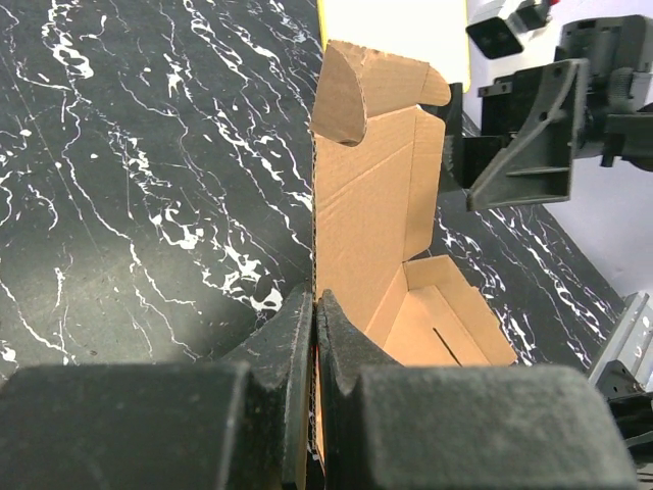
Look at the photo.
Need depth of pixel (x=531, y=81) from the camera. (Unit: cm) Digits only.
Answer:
31.0
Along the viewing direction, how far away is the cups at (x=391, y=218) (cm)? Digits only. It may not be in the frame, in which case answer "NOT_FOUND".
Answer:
NOT_FOUND
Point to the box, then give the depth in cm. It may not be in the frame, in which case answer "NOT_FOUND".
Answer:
(x=367, y=204), 20.5 centimetres
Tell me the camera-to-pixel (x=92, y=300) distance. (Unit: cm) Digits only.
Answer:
26.5
